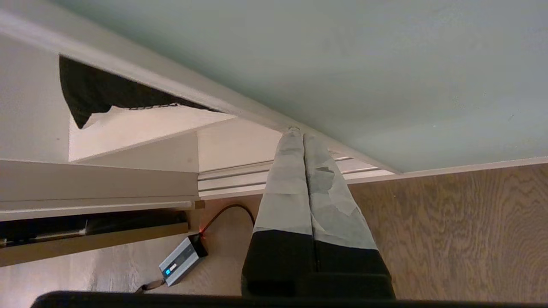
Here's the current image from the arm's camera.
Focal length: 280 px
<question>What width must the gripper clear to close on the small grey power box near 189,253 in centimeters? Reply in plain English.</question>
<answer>I'd put it at 11.1 cm.</answer>
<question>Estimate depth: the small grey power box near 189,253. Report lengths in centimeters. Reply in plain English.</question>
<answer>Somewhere near 109.8 cm.</answer>
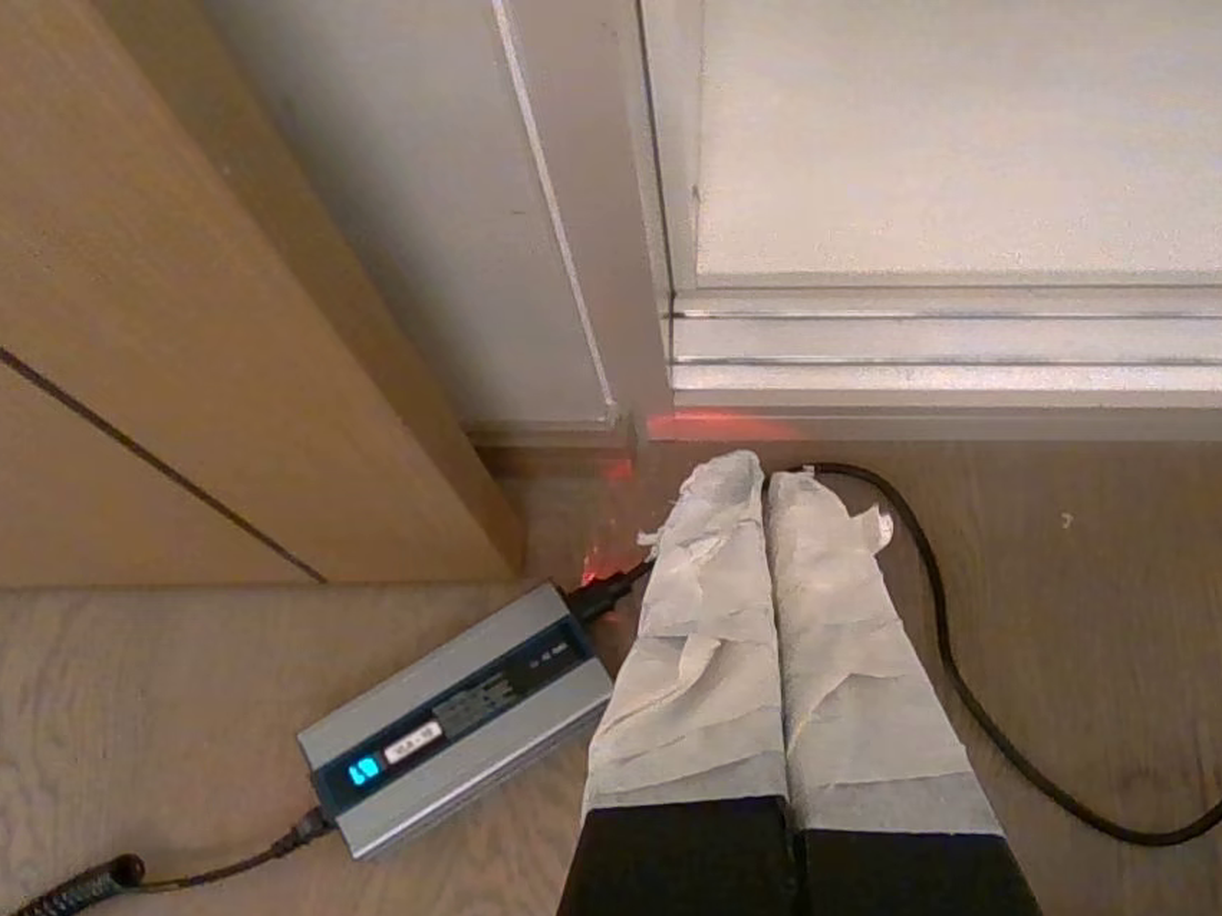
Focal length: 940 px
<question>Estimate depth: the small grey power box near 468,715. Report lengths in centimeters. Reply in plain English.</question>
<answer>Somewhere near 67.3 cm.</answer>
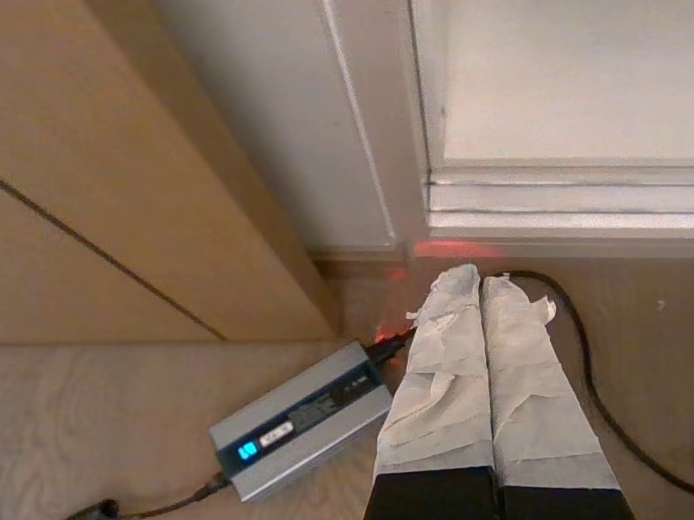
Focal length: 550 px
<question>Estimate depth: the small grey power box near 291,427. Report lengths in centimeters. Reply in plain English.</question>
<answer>Somewhere near 67.1 cm.</answer>
